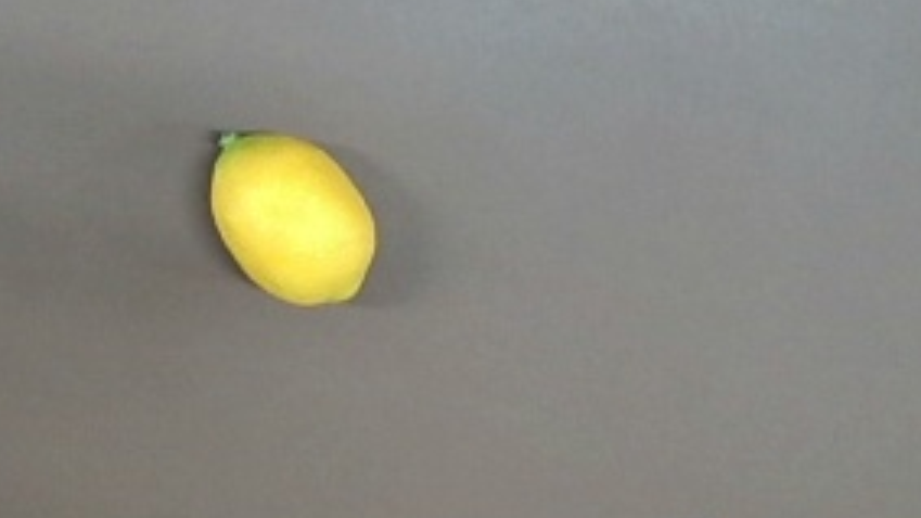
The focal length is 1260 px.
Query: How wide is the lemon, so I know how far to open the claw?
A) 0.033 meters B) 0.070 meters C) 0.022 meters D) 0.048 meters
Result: B
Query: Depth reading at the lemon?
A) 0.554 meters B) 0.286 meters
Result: A
